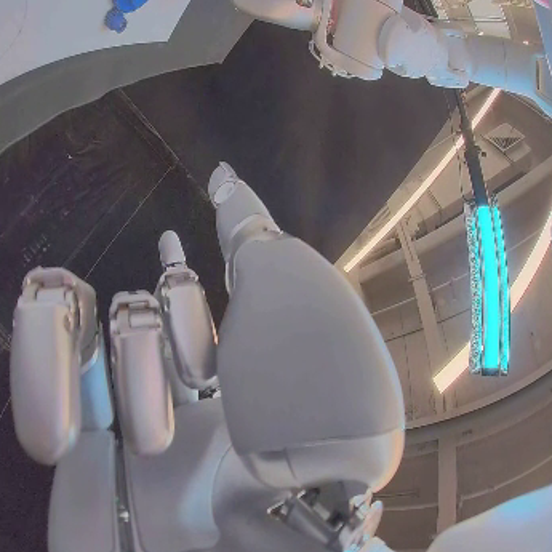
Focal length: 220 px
Q: What's the camera depth reading for pixel (428,255) (centimeters)?
A: About 273.6 centimetres
Q: depth from camera for pixel (111,84)
[centimeters]
A: About 18.5 centimetres
Q: What's the as-the-crow-flies distance from pixel (167,44) to pixel (372,202) (centimeters)?
A: About 115.0 centimetres
Q: How far from the camera would you say pixel (372,202) is (centimeters)?
A: About 114.6 centimetres
Q: Need depth of pixel (167,44) from the camera. [centimeters]
A: About 23.7 centimetres
Q: What's the camera-distance offset of pixel (164,146) beyond pixel (44,191) (centimeters)?
A: About 37.9 centimetres
Q: How much distance separates the camera from pixel (188,202) (centimeters)?
A: About 78.0 centimetres
